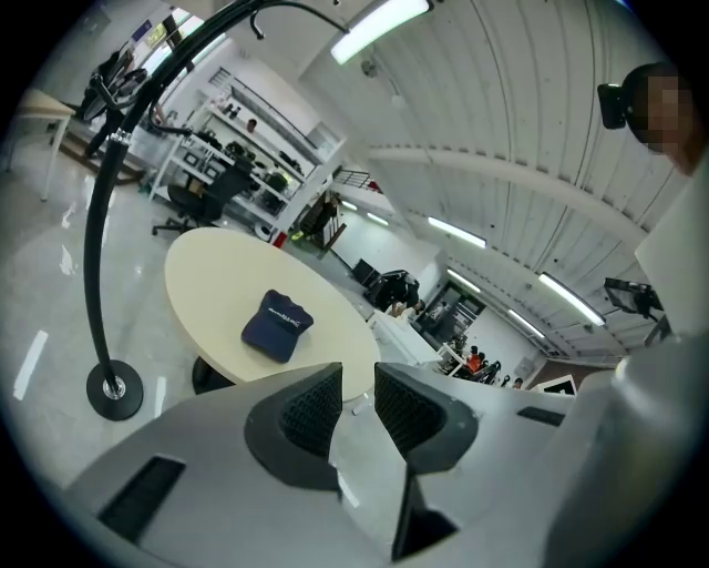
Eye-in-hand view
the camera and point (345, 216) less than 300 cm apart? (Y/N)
N
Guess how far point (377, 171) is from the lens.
about 330 cm
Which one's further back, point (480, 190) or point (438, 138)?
point (480, 190)
